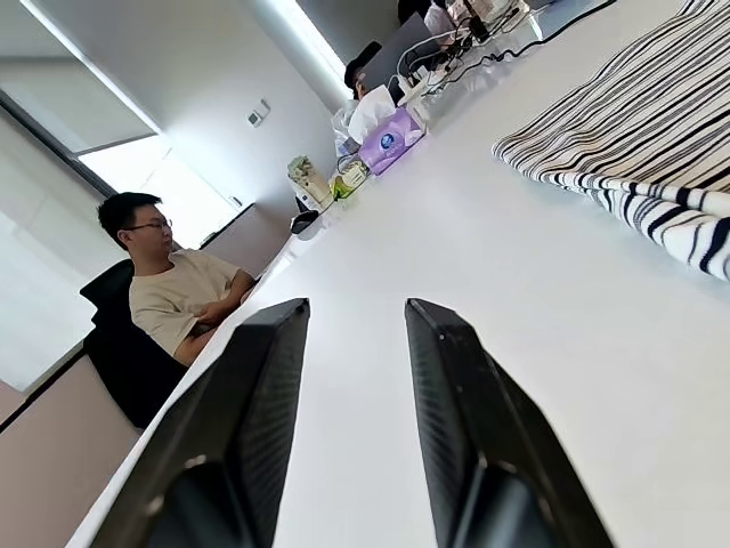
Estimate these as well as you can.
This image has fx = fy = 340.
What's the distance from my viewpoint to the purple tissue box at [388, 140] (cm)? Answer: 64.6 cm.
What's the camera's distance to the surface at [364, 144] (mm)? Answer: 659 mm.
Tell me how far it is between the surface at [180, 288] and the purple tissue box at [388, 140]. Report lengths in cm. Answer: 103.7 cm.
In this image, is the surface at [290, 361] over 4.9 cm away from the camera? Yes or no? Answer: Yes.
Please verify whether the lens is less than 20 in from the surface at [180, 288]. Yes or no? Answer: No.
